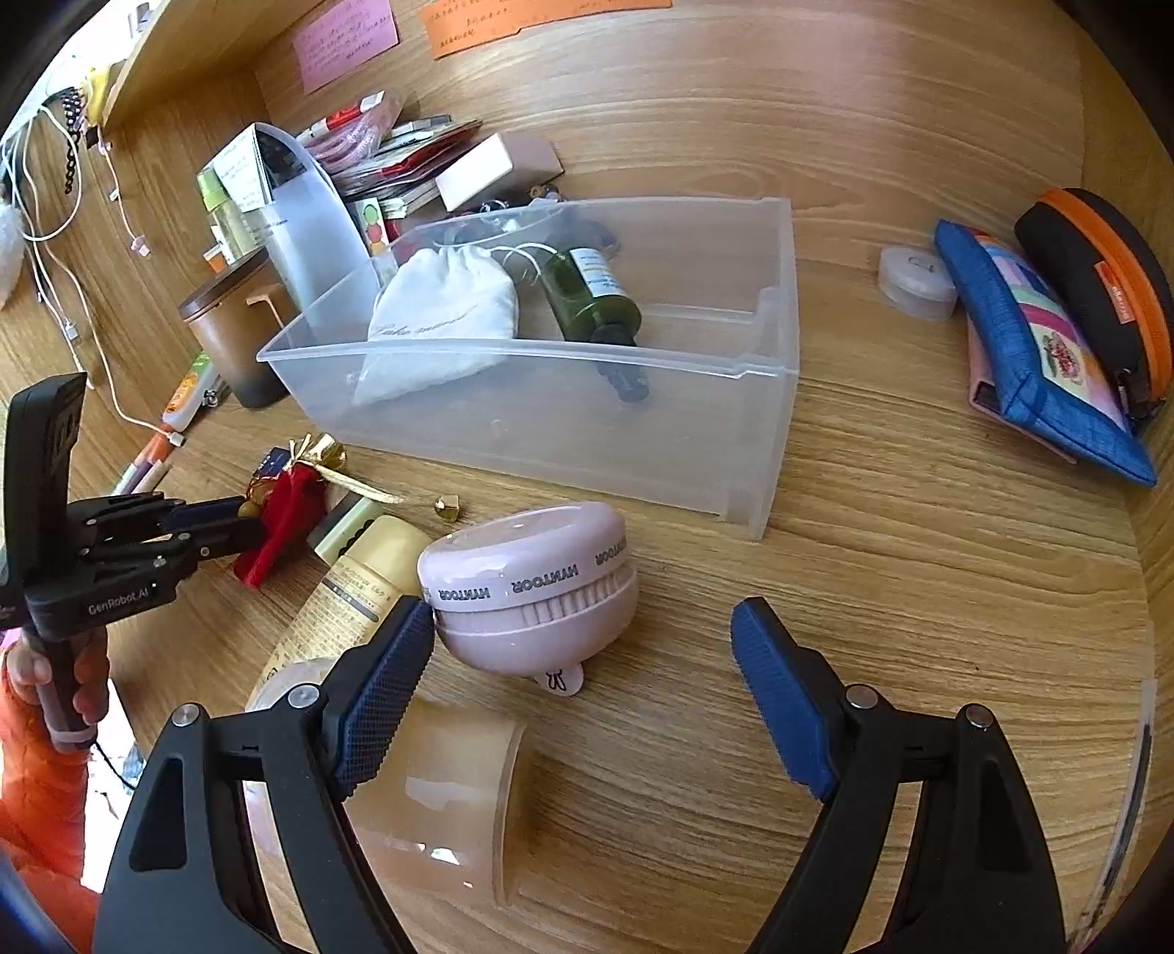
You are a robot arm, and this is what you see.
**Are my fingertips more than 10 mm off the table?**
yes

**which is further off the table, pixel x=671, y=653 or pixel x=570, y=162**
The one that's higher is pixel x=570, y=162.

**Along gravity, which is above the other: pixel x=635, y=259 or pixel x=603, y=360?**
The one that's higher is pixel x=603, y=360.

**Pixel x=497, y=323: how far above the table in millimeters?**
Measured up from the table, pixel x=497, y=323 is at 32 mm.

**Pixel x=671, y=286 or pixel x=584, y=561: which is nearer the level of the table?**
Of pixel x=671, y=286 and pixel x=584, y=561, pixel x=671, y=286 is lower.

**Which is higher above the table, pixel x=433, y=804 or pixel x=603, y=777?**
Of pixel x=433, y=804 and pixel x=603, y=777, pixel x=433, y=804 is higher.

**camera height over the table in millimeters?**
The lens's height over the table is 146 mm.

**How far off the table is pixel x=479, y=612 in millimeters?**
Measured up from the table, pixel x=479, y=612 is at 52 mm.

